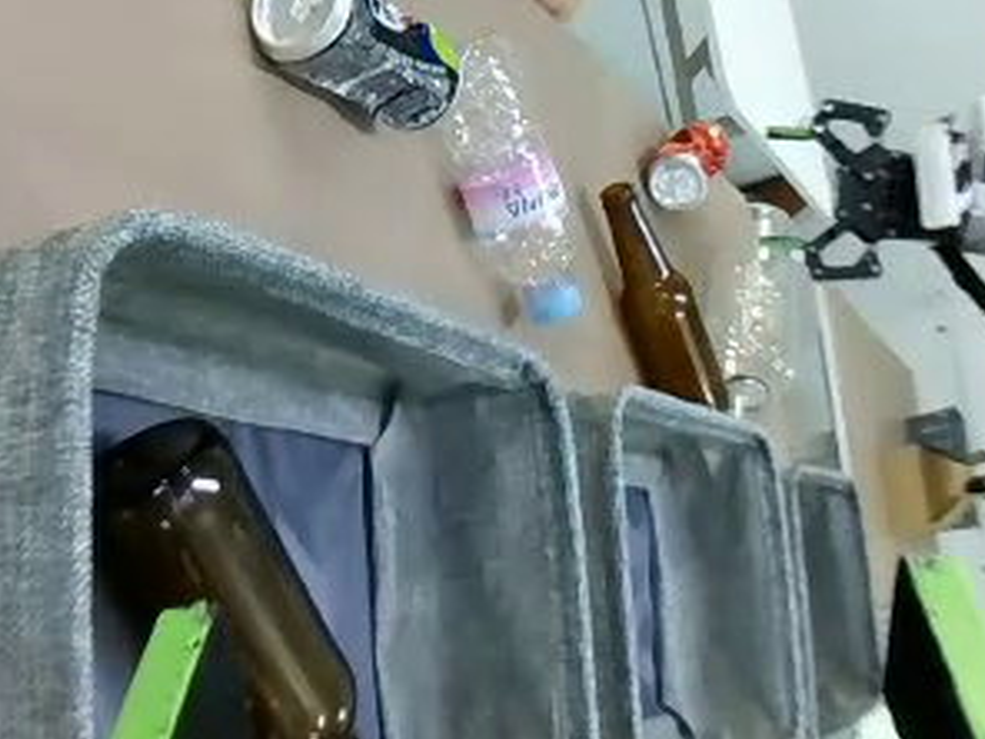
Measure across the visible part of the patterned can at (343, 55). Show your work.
Actual size ≈ 5.1 cm
Edges: (317, 89), (388, 0)
Size in pixels = √((388 − 317)² + (89 − 0)²) = 114 px
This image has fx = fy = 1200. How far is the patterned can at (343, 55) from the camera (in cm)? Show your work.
Depth = focal length × actual size / size in pixels = 1200 × 5.1 / 114 = 53.7 cm
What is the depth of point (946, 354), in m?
3.372
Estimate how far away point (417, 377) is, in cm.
50.2
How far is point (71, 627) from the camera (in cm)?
25.7
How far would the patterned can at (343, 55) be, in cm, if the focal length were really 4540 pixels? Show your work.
Depth = focal length × actual size / size in pixels = 4540 × 5.1 / 114 = 203.1 cm
